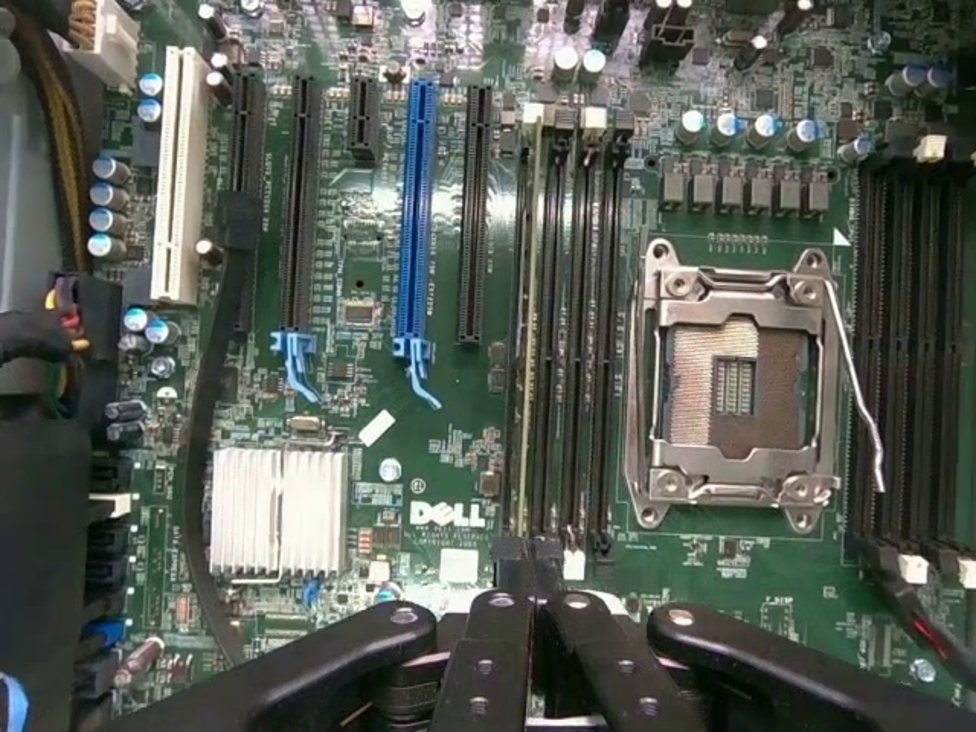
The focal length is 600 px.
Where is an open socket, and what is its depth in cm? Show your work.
Position in the image: (731, 374)
Endpoints: (731, 505), (735, 270)
Apparent size = sqrt((735 - 731)^2 + (505 - 270)^2) = 235 px
Real size ≈ 8.3 cm
Distance from the camera = focal length * real size / apparent size = 600 * 8.3 / 235 = 21.2 cm
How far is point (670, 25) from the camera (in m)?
0.215
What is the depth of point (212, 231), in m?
0.210
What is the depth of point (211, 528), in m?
0.205
